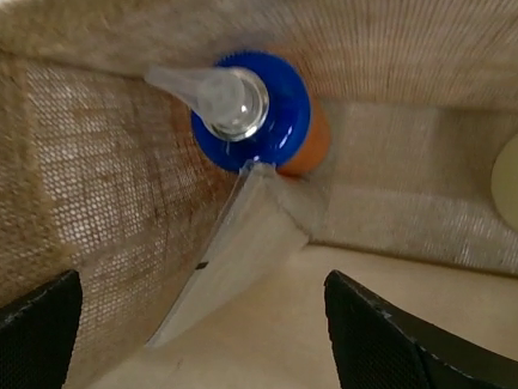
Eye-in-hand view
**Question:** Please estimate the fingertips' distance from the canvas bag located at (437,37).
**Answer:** 137 mm

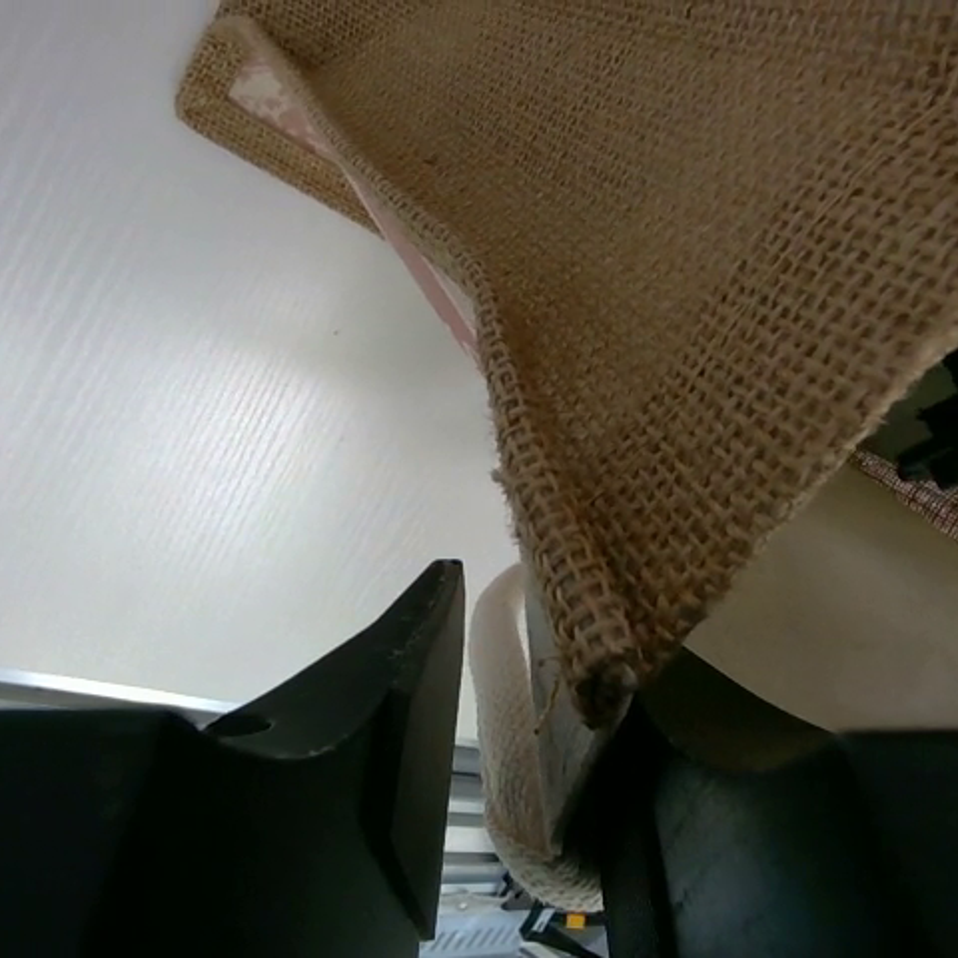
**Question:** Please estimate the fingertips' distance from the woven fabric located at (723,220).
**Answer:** 79 mm

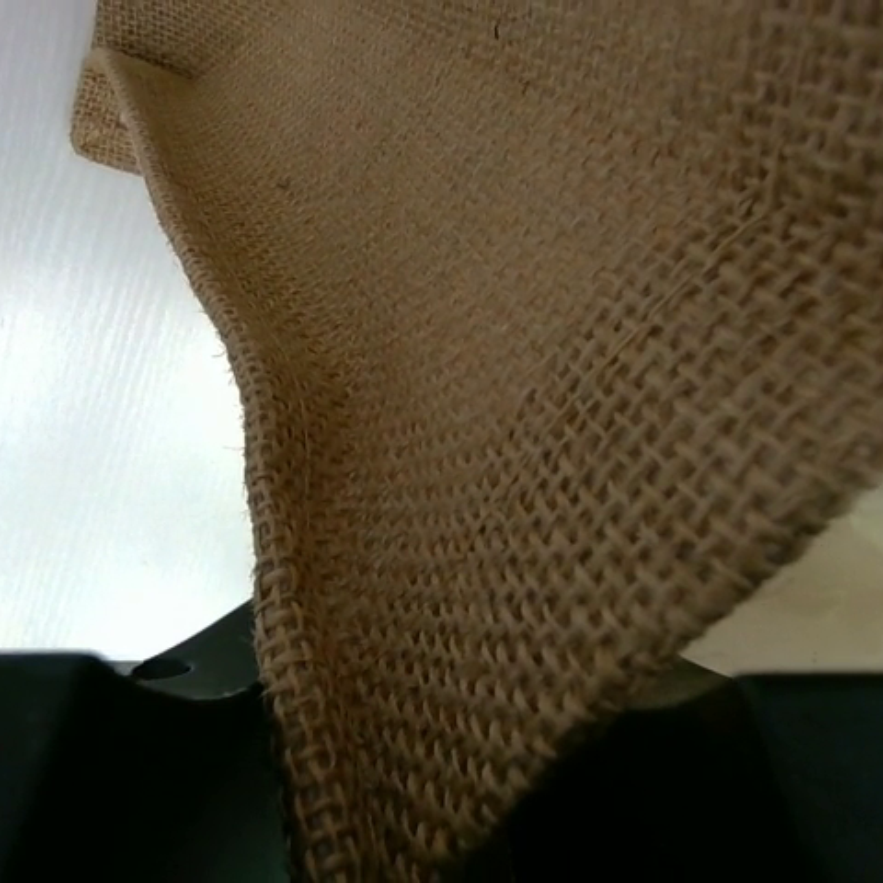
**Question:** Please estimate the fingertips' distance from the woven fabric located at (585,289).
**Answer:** 80 mm

